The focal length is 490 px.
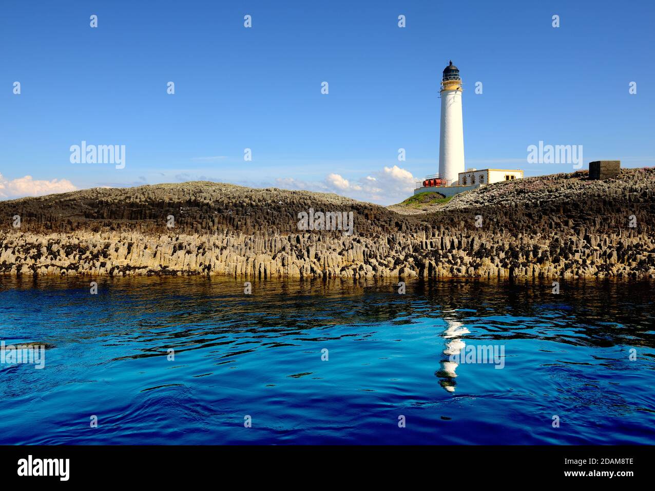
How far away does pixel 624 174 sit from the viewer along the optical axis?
60.7 m

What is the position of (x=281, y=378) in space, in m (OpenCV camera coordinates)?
(-1.17, 3.34, 12.37)

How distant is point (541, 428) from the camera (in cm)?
909

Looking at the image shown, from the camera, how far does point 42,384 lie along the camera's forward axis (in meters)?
11.9

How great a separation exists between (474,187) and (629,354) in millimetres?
66317

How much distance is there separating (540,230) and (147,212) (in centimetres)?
3467

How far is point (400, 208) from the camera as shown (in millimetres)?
75297

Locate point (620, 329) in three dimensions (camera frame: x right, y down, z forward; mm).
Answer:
(10979, 3132, 18468)

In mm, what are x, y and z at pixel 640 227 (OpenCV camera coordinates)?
(24948, -1429, 39292)

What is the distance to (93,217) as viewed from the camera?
44974 millimetres

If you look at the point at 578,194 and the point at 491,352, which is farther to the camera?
the point at 578,194

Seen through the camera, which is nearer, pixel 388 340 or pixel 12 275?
pixel 388 340

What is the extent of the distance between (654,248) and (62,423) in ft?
129

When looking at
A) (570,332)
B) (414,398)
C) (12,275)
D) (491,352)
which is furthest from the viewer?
(12,275)

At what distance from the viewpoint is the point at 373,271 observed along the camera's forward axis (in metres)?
34.9

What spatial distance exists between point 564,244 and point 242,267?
24216mm

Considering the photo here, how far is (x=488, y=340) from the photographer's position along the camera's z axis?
16538 mm

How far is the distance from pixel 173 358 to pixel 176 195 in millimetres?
38315

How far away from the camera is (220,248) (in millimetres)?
38185

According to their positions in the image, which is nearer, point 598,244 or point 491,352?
point 491,352

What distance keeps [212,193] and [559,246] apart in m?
33.5

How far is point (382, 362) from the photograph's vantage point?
13.8 meters

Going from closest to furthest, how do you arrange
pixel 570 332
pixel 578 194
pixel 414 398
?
pixel 414 398
pixel 570 332
pixel 578 194
